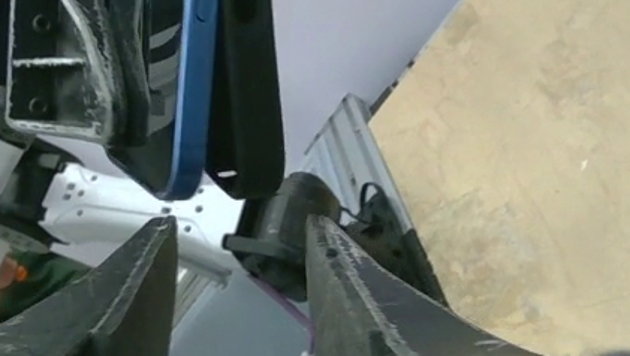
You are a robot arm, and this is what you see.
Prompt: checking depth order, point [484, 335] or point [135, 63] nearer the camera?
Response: Point [484, 335].

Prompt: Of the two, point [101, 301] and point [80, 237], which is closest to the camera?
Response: Point [101, 301].

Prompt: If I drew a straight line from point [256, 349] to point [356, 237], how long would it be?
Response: 23.5 cm.

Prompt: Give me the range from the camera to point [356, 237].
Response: 57.0 cm.

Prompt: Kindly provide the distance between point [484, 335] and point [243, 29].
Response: 8.5 cm.

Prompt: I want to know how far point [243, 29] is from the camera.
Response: 14.3 cm.

